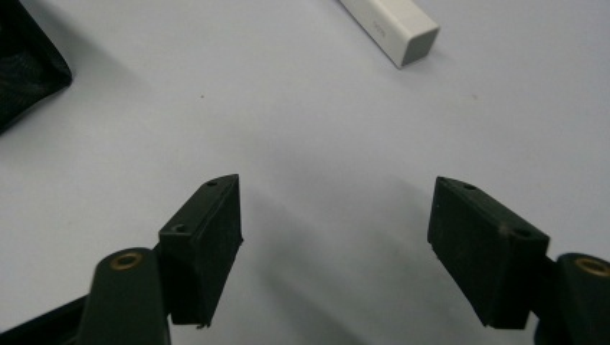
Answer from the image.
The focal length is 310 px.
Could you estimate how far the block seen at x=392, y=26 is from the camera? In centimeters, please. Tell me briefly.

14.7 cm or so.

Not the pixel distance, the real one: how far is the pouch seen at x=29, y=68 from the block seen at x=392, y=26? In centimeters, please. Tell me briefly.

I'd say 16.9 cm.

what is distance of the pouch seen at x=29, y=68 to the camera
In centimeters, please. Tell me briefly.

Roughly 14.2 cm from the viewpoint.

